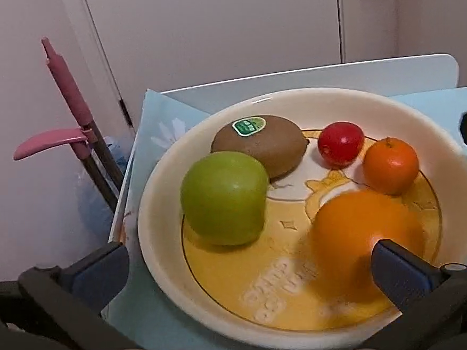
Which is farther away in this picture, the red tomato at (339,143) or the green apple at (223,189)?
The red tomato is the more distant one.
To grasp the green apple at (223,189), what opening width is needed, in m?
Probably around 0.05m.
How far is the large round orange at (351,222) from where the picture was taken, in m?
That's 0.17m.
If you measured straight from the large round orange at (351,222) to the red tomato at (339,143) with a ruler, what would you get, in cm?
Somewhere around 9cm.
